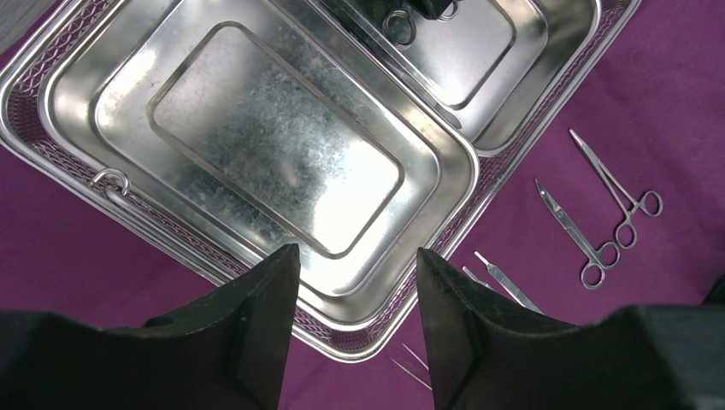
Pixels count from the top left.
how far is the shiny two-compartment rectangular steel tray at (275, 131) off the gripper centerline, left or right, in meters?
Left: 0.060 m.
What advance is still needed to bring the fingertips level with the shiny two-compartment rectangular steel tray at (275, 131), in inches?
5.1 in.
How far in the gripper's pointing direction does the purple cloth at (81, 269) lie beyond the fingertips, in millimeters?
46 mm.
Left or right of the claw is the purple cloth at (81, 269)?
Left.
